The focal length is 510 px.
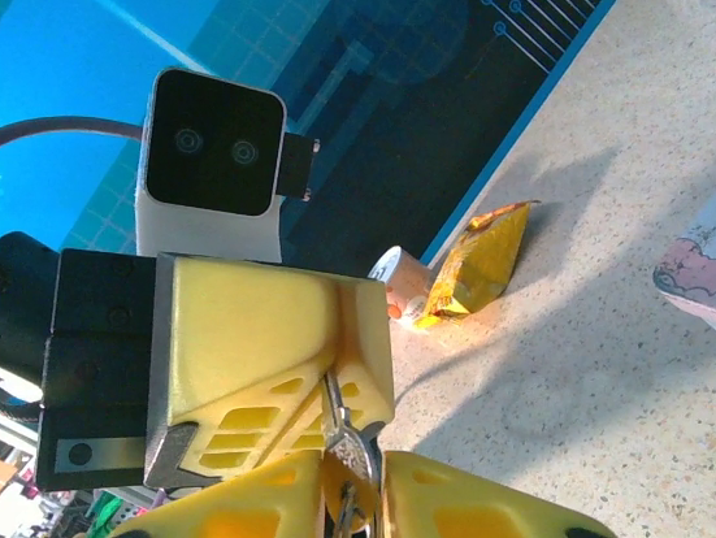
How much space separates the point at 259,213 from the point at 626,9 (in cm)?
63.8

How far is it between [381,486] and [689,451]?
0.720ft

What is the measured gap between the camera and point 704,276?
7.65 inches

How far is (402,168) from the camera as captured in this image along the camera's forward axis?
72.8 cm

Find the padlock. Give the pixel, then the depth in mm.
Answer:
[346,460], 87 mm

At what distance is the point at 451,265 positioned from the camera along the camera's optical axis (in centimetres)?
49.6

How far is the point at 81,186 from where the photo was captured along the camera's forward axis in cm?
63.8

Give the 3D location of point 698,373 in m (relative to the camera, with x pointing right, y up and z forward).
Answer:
(0.172, -0.053, 0.256)

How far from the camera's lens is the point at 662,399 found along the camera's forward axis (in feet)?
0.868

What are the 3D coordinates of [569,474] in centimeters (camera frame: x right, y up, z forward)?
(11.9, -11.6, 28.3)

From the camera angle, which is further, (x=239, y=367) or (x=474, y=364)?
(x=474, y=364)

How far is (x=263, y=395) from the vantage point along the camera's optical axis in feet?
0.300

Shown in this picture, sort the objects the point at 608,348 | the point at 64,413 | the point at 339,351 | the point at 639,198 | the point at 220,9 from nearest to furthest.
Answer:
1. the point at 339,351
2. the point at 64,413
3. the point at 608,348
4. the point at 639,198
5. the point at 220,9

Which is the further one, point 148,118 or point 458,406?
point 458,406

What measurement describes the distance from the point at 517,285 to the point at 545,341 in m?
0.087

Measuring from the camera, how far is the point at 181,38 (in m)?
0.645

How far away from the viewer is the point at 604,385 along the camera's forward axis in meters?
0.302

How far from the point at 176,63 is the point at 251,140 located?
566 millimetres
